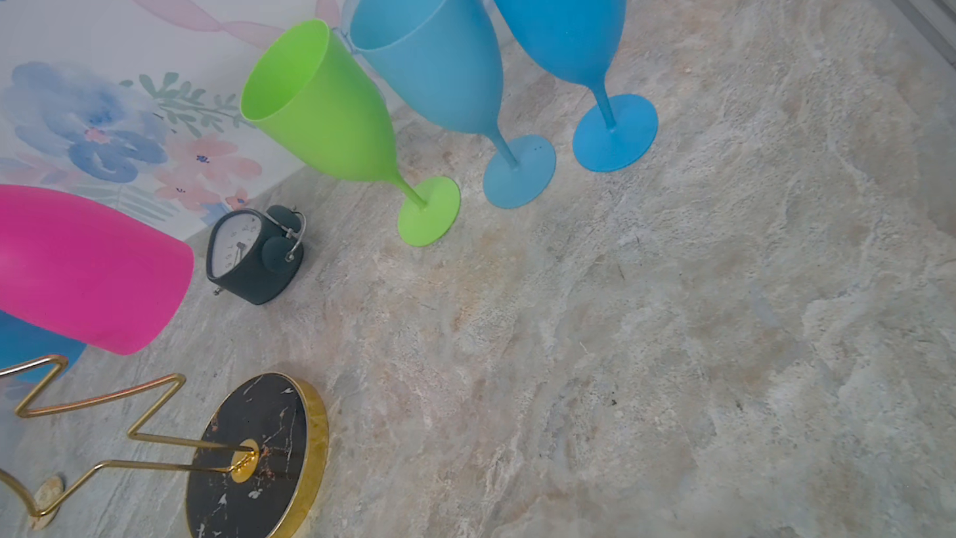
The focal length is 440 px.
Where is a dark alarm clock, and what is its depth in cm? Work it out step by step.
Position in the image: (257, 240)
Edges: (243, 298), (265, 212)
Size in the image = √((265 - 243)² + (298 - 212)²) = 89 px
Real size ≈ 8.9 cm
Depth = focal length · real size / size in the image = 440 · 8.9 / 89 = 44.0 cm
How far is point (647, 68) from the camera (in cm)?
39.3
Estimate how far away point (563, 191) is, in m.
0.384
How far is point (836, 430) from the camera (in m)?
0.247
